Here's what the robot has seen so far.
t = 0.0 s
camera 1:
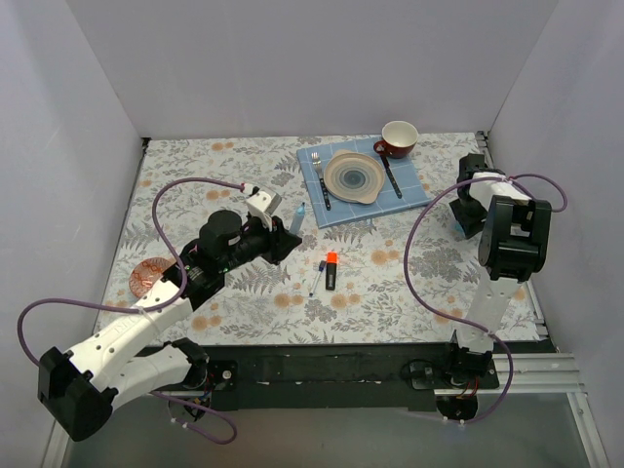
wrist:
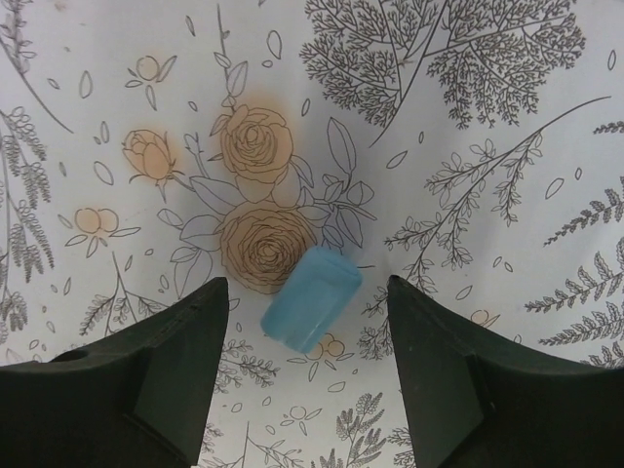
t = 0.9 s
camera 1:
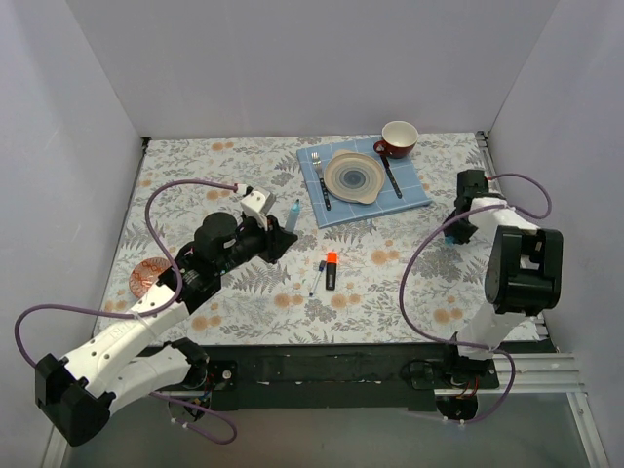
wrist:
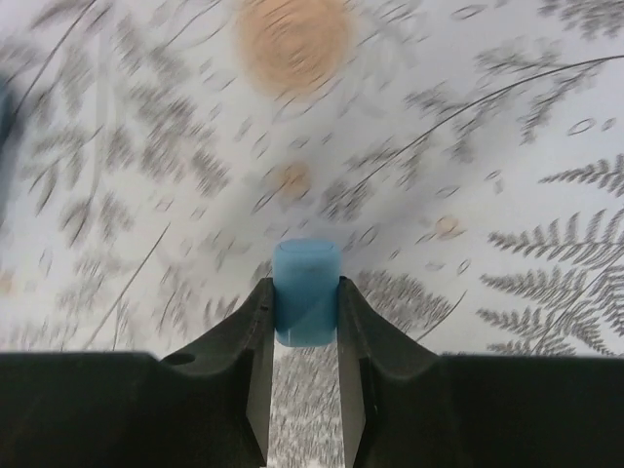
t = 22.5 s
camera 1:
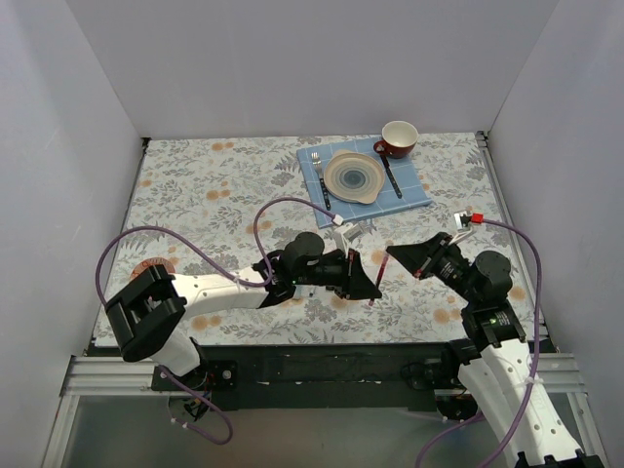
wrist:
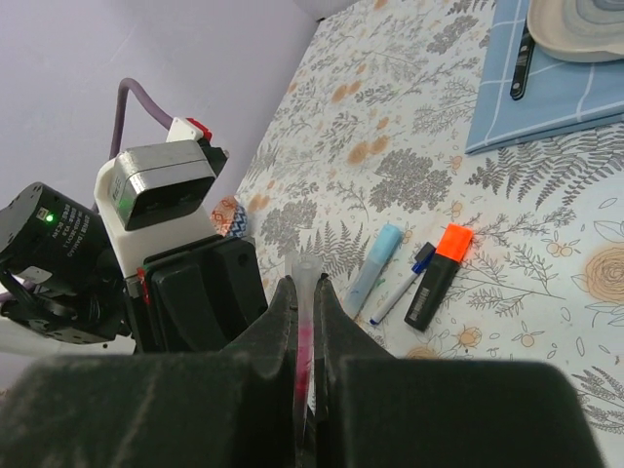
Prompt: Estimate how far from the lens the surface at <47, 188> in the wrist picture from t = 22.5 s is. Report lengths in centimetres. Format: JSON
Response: {"estimate_cm": 22.5}

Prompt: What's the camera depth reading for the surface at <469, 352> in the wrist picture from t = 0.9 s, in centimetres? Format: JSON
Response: {"estimate_cm": 18.2}

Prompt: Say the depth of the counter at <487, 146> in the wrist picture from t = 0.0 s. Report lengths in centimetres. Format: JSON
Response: {"estimate_cm": 13.5}

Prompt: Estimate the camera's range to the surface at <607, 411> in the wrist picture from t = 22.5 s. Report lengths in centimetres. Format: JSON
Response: {"estimate_cm": 23.9}

